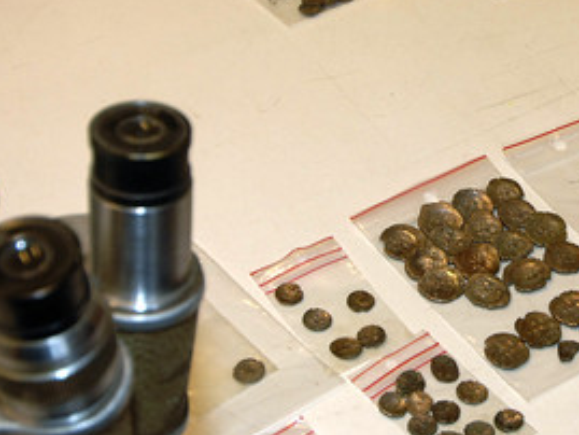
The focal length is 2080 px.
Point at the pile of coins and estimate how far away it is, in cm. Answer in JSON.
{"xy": [446, 410], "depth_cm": 92.3}
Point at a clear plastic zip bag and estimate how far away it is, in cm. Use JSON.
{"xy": [506, 276], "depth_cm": 99.1}
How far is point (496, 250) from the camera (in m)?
0.99
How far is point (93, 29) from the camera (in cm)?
106.8
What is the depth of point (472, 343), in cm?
96.2
